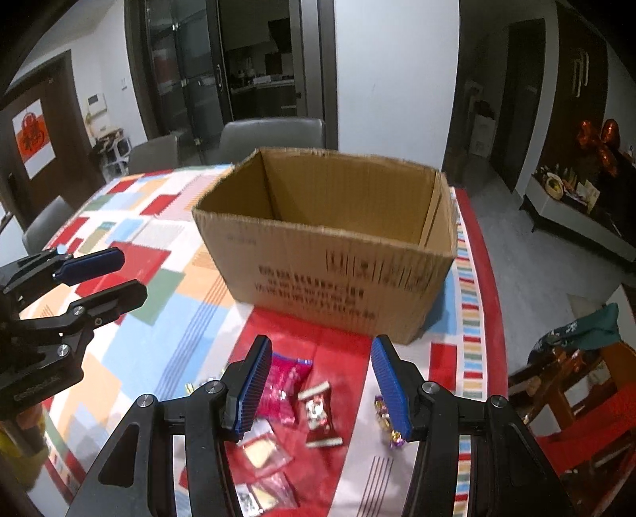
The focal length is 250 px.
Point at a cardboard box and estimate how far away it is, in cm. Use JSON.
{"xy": [329, 255], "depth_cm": 18.5}
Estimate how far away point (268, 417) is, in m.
0.205
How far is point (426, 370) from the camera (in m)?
0.243
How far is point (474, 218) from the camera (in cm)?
41.8
